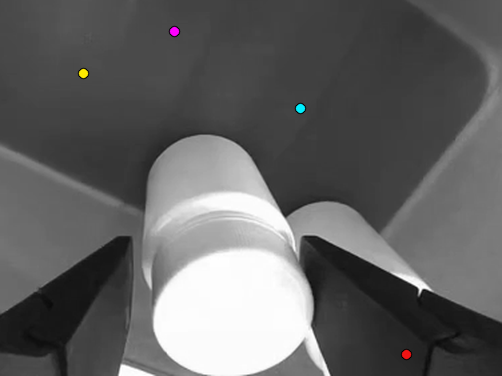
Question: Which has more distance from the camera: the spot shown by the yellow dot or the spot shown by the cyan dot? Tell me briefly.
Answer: the spot shown by the cyan dot

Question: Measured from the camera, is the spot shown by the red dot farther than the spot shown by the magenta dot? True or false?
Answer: false

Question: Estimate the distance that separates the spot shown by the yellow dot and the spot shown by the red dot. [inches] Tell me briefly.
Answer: Estimated: 5 inches.

